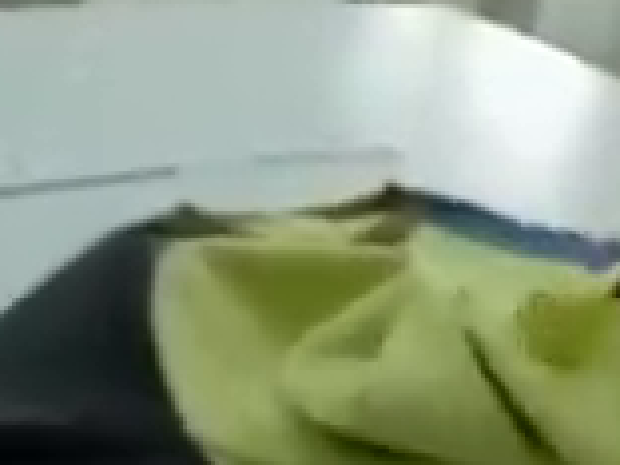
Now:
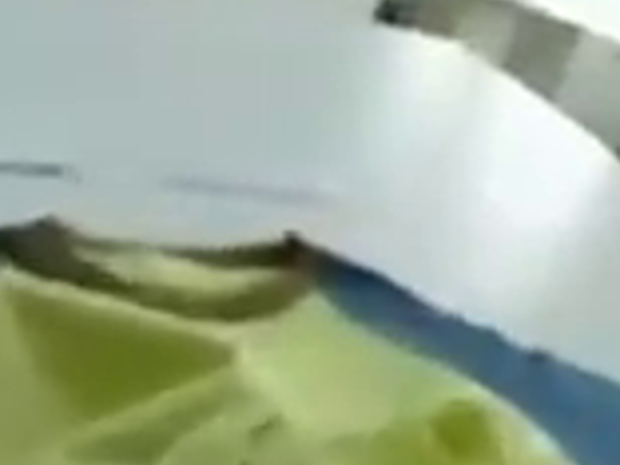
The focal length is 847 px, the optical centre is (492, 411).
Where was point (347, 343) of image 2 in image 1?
[470, 251]
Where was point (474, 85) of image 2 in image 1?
[461, 38]
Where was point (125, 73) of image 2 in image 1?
[181, 84]
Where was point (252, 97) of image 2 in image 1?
[299, 83]
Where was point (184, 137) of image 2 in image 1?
[260, 125]
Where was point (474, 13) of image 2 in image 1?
out of view
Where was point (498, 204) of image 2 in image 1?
[540, 133]
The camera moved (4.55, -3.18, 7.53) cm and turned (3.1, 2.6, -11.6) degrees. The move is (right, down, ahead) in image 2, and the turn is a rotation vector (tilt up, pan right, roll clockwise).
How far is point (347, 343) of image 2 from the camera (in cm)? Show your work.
In image 1: (470, 251)
Lens distortion: small
Corrected for the turn = (470, 251) rotated by (-3.1, -2.6, 11.6) degrees = (460, 293)
Shift in x = 460 - 347 = 113 px
Pixels from centre = 460 - 492 = -32 px
Depth = (focal length * move right - pixels from centre * move ahead) / shift = (847 * 4.55 - (-32) * 7.53) / 113 = (3853.85 - (-240.96)) / 113 = 4094.81 / 113 = 36.2 cm
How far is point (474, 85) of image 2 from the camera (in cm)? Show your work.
In image 1: (461, 38)
Lens distortion: too large to triangulate
Estimated depth ≈ 92.3 cm
